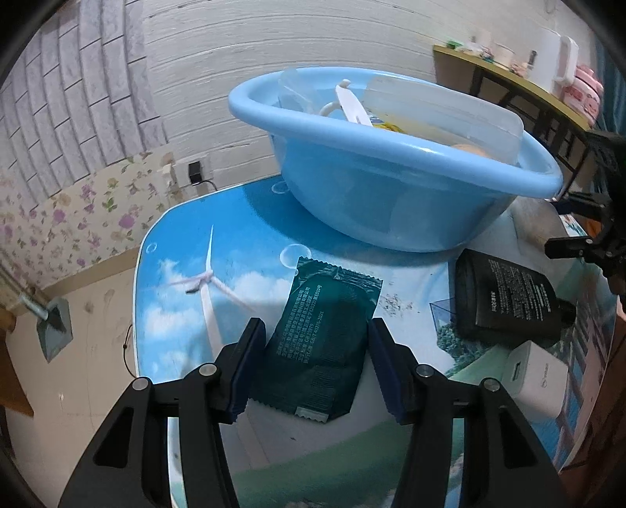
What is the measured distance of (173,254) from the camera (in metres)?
0.16

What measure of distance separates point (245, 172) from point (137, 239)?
1.628 feet

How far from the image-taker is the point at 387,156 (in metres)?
0.07

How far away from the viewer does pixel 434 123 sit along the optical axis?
0.12m

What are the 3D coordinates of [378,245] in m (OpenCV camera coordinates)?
(0.041, -0.011, 0.149)

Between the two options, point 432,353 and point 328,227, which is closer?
point 432,353

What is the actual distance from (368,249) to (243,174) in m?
0.68

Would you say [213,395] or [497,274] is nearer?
[213,395]

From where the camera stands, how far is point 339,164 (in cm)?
10.0

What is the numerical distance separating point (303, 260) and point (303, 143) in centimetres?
6.8

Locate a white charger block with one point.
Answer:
(536, 375)

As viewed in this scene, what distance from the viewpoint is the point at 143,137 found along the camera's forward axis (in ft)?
1.59

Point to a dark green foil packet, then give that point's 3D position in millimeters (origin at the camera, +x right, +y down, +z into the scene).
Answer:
(325, 340), at (5, 39, 114)

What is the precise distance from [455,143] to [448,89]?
0.04 metres

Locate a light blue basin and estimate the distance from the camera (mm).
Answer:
[391, 187], 98 mm

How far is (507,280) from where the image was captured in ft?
0.39

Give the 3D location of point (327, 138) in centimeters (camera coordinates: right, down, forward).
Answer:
(0.4, -4.2, 7.4)

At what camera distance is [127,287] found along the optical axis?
2.422 feet

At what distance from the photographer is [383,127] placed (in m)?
0.15

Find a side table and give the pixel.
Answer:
(528,85)

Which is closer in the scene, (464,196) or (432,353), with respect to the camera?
(464,196)
